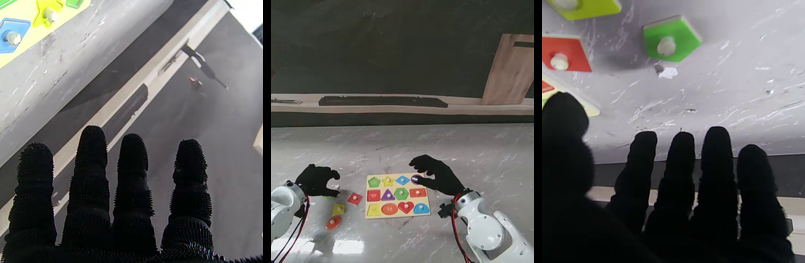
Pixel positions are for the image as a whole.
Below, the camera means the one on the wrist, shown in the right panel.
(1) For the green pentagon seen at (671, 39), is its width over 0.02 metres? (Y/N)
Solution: Y
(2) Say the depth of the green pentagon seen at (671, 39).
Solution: About 143 millimetres
